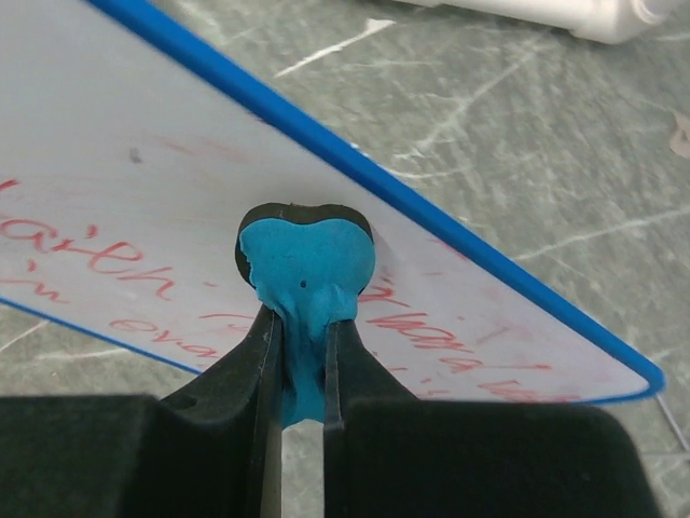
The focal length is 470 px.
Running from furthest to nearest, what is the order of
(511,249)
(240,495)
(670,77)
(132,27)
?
(670,77) → (511,249) → (132,27) → (240,495)

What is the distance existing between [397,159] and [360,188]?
0.232 m

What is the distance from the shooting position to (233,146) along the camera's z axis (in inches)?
4.83

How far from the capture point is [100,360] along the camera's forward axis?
30.5cm

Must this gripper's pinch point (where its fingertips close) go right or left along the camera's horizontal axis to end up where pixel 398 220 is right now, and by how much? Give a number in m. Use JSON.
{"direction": "right", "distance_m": 0.026}

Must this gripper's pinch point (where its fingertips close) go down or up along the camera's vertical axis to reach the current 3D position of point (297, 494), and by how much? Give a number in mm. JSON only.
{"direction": "down", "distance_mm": 153}

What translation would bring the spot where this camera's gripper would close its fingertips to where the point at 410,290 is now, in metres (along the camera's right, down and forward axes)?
(0.033, -0.007, 0.017)

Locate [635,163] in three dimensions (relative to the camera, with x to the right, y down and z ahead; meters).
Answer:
(0.245, -0.081, 0.400)

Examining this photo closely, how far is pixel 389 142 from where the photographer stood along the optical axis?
13.73 inches

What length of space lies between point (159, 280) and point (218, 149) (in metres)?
0.085

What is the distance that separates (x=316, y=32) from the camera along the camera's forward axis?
13.19 inches

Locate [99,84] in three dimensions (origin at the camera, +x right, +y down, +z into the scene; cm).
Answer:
(-6.0, -4.3, 11.2)

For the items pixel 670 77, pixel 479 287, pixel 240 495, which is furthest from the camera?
pixel 670 77

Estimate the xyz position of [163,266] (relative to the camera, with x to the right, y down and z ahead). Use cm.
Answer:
(-7.1, 0.3, 17.9)

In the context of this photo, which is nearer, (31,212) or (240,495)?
(240,495)

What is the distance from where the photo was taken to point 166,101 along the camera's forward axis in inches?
4.47

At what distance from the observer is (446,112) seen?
1.179 feet

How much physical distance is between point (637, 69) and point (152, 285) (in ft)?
1.389

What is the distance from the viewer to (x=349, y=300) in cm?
12.7

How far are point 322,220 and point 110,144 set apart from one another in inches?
2.51

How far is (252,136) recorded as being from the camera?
0.119 meters

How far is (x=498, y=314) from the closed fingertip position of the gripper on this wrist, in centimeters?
6.9

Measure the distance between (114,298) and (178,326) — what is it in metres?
0.032

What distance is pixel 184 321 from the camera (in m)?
0.218

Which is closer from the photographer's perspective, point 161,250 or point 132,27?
point 132,27

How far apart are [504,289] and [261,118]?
0.096m

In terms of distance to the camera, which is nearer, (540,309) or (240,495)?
(240,495)
